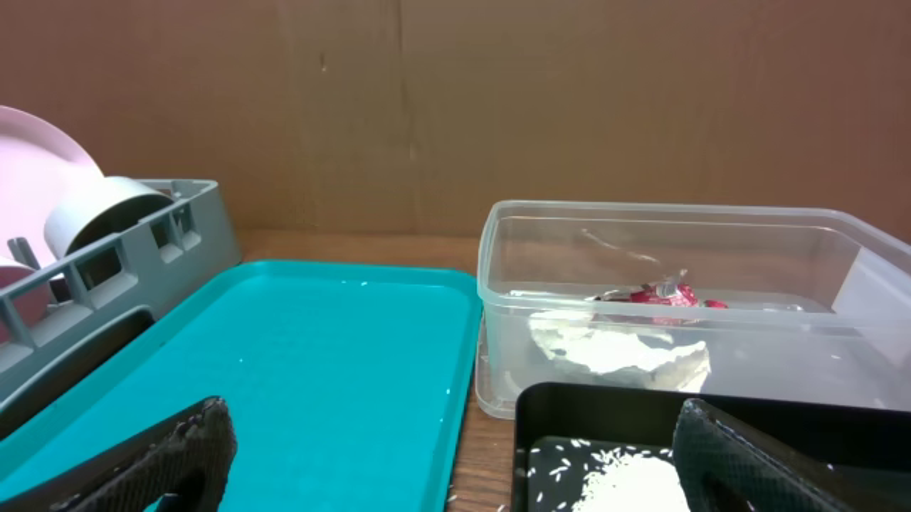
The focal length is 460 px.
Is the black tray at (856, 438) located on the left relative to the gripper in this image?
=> Nope.
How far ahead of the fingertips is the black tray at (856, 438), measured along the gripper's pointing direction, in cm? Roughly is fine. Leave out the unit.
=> 14
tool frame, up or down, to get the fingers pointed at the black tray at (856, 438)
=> down
